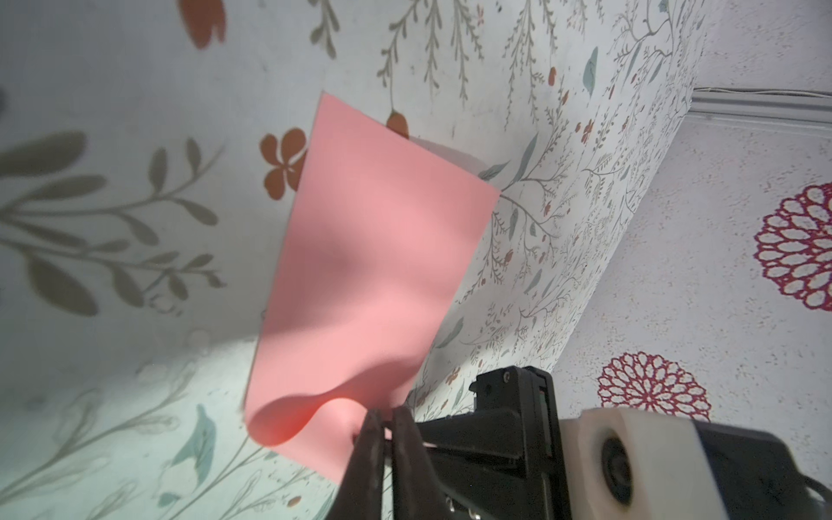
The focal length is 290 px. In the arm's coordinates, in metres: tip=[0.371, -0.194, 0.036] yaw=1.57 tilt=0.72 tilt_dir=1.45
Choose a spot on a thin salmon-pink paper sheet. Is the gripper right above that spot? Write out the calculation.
Thin salmon-pink paper sheet: at (391, 213)
Going straight down, the gripper lands at: (331, 357)
Error right in the image ≈ 0.031 m
Error up in the image ≈ 0.049 m
Image right, in the arm's axes = (cos(yaw), sin(yaw)) = (cos(1.57), sin(1.57)) = (0.001, 1.000)
Image up, in the arm's axes = (-sin(yaw), cos(yaw)) = (-1.000, 0.001)
Move = error right × image right + error up × image up = 0.031 × (0.001, 1.000) + 0.049 × (-1.000, 0.001) = (-0.049, 0.031) m
Target = tip + move = (0.371, -0.194) + (-0.049, 0.031) = (0.322, -0.163) m
Distance to move = √((-0.049)² + 0.031²) = 0.058 m
Lined up (within 0.02 m)? 0.058 ≥ 0.02, so no
